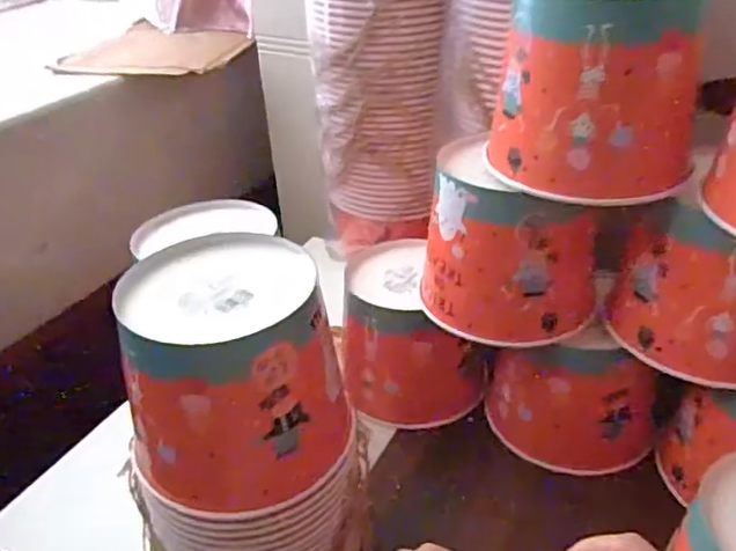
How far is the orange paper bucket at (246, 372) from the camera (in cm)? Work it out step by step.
Edges: (230, 232), (230, 513)
Physical size ≈ 19.4 cm
Apparent size = 513 − 232 = 281 px
Focal length ≈ 670 px
Distance = focal length × physical size / apparent size = 670 × 19.4 / 281 = 46.3 cm
